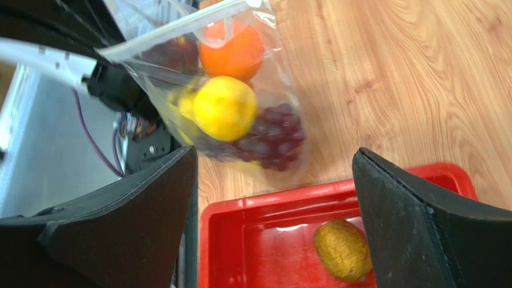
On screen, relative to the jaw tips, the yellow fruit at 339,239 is lower.
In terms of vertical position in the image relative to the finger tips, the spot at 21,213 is further down.
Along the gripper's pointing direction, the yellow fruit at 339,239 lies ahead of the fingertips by 2.6 centimeters.
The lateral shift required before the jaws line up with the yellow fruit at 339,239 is 7.1 centimeters right.
